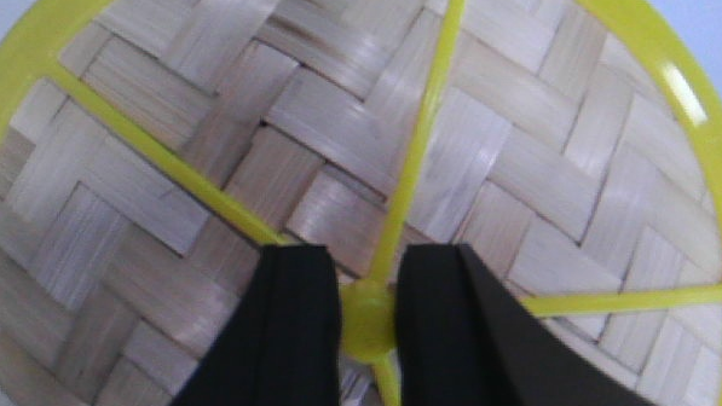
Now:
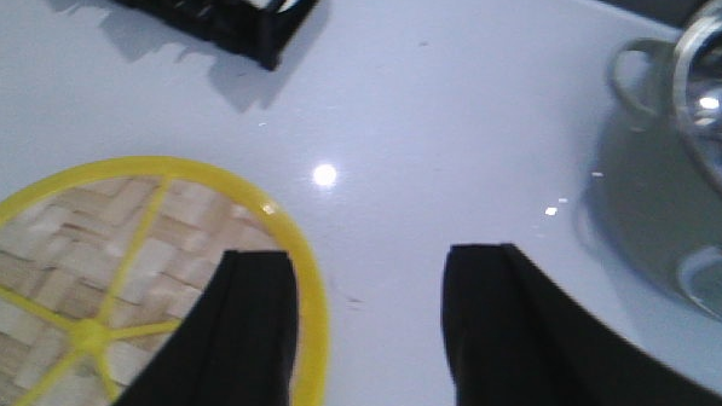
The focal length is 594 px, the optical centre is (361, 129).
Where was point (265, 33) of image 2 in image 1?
out of view
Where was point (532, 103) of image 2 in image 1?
out of view
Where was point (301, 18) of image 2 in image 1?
out of view
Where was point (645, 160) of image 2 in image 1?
out of view
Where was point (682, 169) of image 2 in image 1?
out of view
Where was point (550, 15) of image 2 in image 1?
out of view
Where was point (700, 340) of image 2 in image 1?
out of view
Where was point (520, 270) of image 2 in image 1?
on the gripper
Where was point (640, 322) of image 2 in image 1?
out of view
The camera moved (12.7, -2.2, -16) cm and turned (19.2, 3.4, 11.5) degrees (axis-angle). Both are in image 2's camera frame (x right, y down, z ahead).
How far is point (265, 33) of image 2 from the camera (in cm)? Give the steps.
In image 1: out of view, so can't triangulate
Depth by eye ≈ 51.4 cm
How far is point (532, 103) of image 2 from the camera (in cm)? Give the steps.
In image 1: out of view, so can't triangulate
Depth by eye ≈ 56.7 cm
